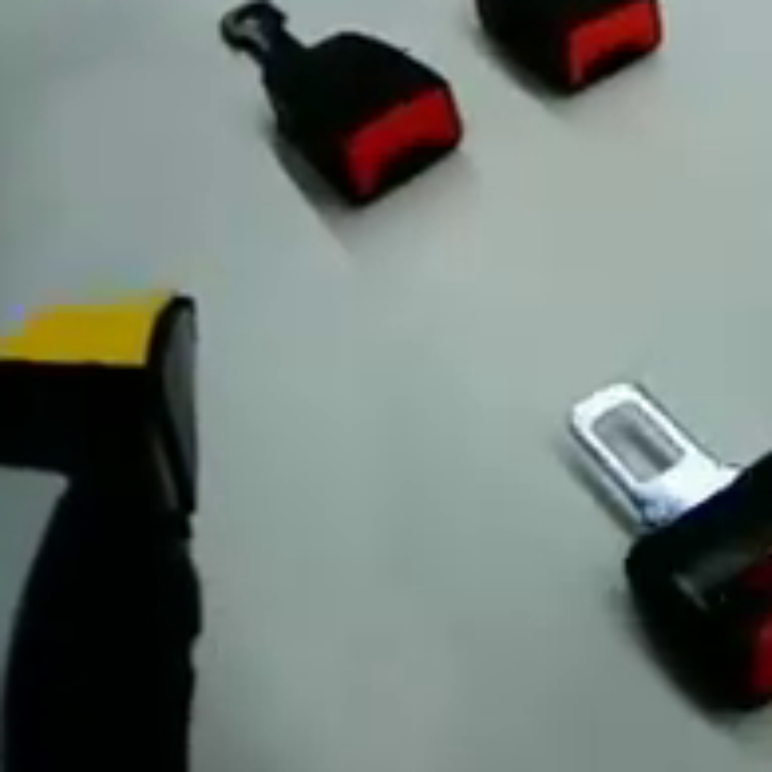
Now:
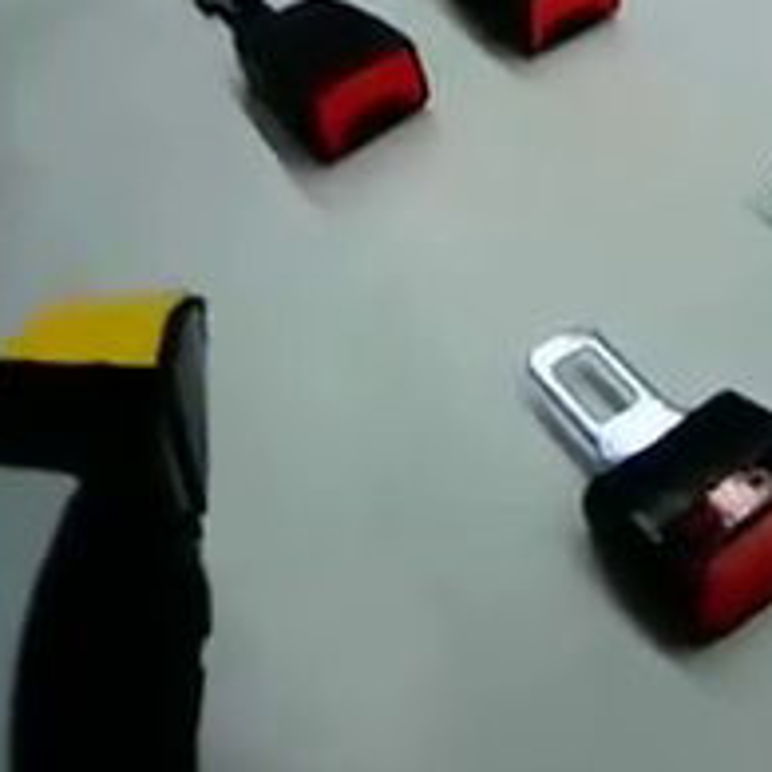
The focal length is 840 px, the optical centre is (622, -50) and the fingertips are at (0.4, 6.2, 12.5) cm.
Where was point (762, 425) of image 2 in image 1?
out of view
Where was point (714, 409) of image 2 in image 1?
[764, 470]
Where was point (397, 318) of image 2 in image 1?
[432, 369]
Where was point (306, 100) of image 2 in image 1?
[337, 140]
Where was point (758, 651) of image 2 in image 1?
out of view
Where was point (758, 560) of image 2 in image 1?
out of view
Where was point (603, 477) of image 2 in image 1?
[647, 539]
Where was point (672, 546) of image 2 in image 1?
[720, 614]
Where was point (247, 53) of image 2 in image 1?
[276, 90]
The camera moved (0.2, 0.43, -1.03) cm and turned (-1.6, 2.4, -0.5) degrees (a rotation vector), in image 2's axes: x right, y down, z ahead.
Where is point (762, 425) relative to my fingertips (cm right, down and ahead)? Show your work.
Match in image 1: out of view, so can't triangulate
Depth by eye: about 16.0 cm
Right of the camera: about 3.0 cm
Down from the camera: about 10.4 cm
Offset = (right, down, depth) - fingertips = (3.0, 10.4, 16.0) - (0.4, 6.2, 12.5) = (2.6, 4.2, 3.5) cm
Would the fingertips close on that exact spot? no
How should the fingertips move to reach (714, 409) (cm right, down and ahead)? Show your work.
Match in image 1: (764, 470)
Lens distortion: too large to triangulate
Depth by eye: about 16.9 cm
Right of the camera: about 2.1 cm
Down from the camera: about 10.4 cm
Offset = (right, down, depth) - fingertips = (2.1, 10.4, 16.9) - (0.4, 6.2, 12.5) = (1.7, 4.2, 4.4) cm
Would the fingertips close on that exact spot? no
